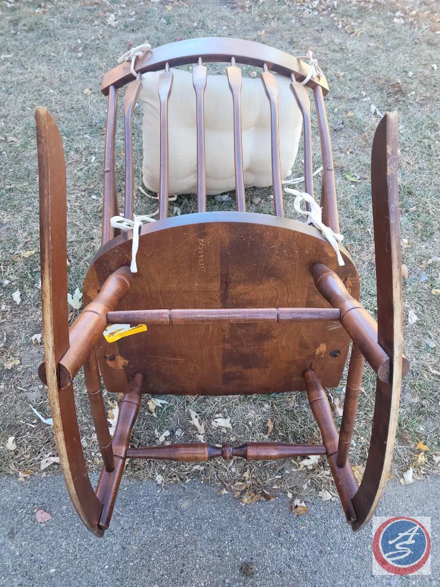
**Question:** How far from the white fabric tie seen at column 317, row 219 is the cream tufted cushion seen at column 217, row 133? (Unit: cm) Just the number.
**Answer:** 62.2

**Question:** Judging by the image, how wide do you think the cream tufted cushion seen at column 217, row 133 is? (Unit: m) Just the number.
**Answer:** 0.396

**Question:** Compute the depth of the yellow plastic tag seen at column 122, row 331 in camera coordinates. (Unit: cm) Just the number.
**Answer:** 99.6

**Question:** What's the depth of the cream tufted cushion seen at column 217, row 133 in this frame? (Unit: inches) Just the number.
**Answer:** 59.2

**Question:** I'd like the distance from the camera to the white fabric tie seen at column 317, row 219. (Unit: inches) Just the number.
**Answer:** 38.3

